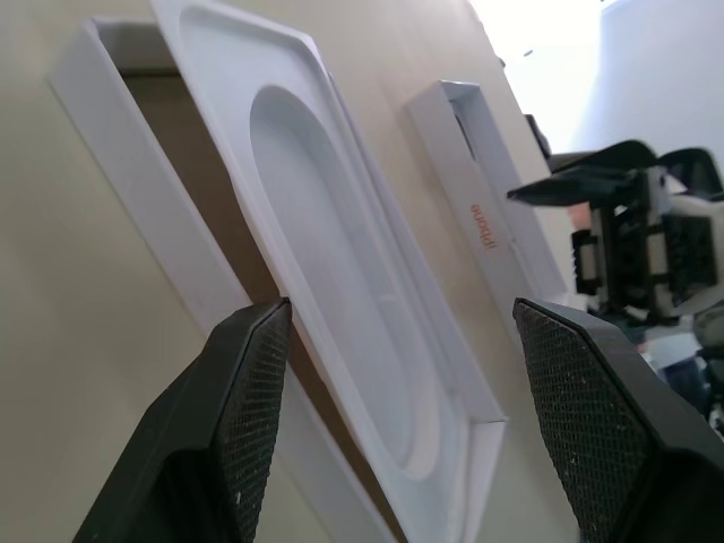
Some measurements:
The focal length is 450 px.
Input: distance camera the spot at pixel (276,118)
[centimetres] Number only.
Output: 16.6
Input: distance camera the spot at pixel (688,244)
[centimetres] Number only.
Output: 21.0
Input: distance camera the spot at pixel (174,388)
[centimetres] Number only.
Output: 6.5
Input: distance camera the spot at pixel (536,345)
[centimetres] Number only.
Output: 9.5
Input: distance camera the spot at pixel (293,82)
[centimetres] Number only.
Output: 16.7
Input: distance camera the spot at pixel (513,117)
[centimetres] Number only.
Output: 61.9
